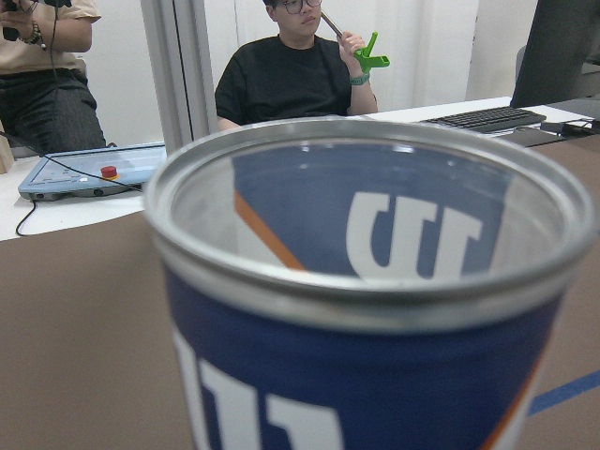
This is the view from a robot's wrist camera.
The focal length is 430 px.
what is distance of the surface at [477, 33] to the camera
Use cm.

Around 209 centimetres

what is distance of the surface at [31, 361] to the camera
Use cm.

Around 33 centimetres

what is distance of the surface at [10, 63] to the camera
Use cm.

Around 126 centimetres

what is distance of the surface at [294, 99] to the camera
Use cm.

Around 148 centimetres

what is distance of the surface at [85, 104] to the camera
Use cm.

Around 133 centimetres

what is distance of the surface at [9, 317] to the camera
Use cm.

Around 38 centimetres

